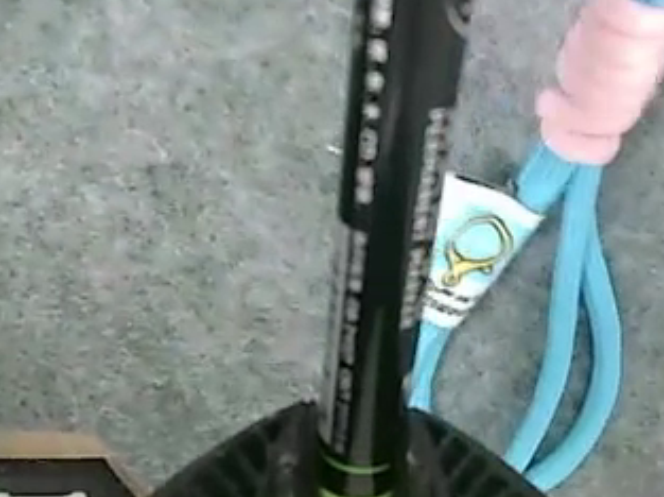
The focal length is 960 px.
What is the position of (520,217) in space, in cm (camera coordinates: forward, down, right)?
(18.3, -0.6, 3.6)

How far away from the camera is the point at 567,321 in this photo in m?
0.19

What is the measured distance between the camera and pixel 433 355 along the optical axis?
0.627 ft

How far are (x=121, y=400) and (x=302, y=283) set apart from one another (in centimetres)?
4.5

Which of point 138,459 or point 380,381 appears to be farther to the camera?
point 138,459

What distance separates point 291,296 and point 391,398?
0.244 ft

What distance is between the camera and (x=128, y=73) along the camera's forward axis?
17.5 cm

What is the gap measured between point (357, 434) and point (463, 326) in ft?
0.25

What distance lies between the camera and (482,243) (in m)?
0.18

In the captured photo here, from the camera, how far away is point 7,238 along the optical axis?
0.612ft

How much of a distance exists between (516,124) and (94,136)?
7.7cm

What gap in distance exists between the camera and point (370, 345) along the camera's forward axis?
113 millimetres

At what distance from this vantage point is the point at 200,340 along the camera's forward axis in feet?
0.64

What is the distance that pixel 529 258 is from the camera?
187mm

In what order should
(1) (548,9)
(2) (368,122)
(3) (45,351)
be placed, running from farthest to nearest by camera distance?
(3) (45,351) > (1) (548,9) > (2) (368,122)

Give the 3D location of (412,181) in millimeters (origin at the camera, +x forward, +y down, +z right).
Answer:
(101, -7, 8)

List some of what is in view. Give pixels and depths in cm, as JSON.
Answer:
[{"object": "black marker", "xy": [385, 158], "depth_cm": 10.0}]

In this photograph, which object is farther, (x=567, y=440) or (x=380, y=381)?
(x=567, y=440)
